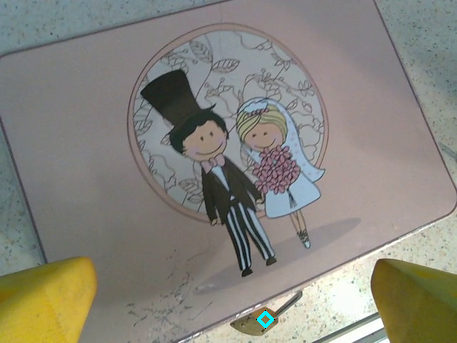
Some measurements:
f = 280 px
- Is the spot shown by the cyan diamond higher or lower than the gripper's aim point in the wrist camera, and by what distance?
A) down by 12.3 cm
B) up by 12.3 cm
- A) down by 12.3 cm
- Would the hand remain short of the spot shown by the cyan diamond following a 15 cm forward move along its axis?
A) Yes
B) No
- B) No
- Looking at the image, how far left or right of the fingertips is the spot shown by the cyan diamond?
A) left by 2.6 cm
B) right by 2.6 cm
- B) right by 2.6 cm
